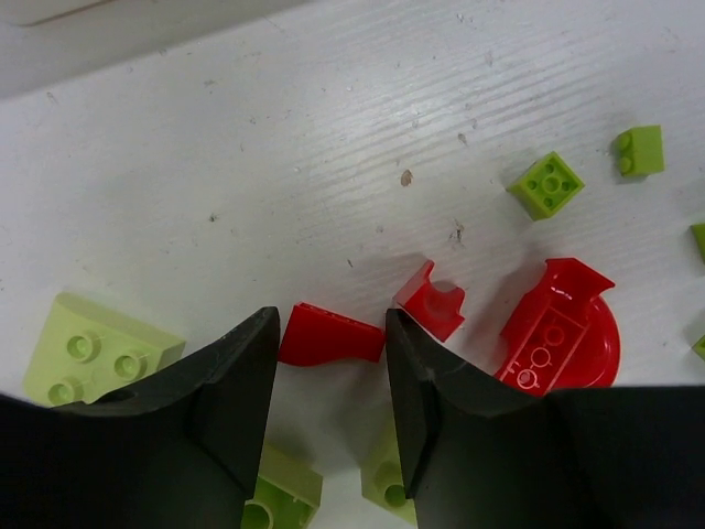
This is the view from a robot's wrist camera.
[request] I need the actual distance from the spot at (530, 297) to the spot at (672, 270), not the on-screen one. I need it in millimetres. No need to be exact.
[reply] About 55 mm.
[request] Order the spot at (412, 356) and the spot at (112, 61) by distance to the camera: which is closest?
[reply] The spot at (412, 356).
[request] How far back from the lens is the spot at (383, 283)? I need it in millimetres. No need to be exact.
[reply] About 154 mm.
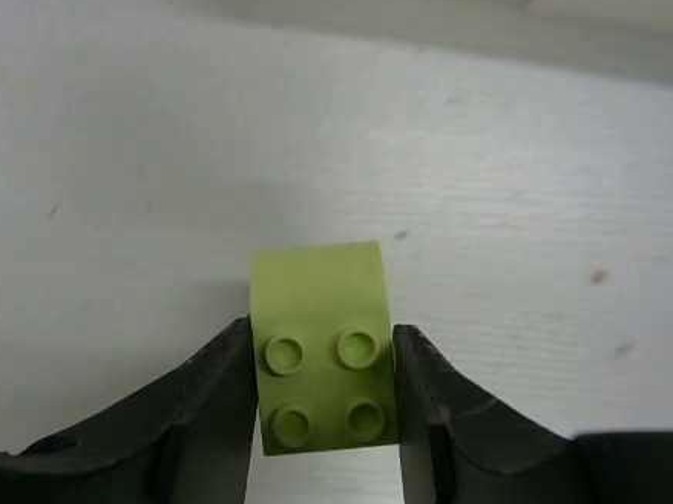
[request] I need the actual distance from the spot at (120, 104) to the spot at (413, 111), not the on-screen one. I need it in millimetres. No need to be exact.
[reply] About 95 mm.
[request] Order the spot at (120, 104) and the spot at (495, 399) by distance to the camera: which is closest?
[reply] The spot at (495, 399).
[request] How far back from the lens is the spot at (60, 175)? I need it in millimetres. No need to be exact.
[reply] About 191 mm.
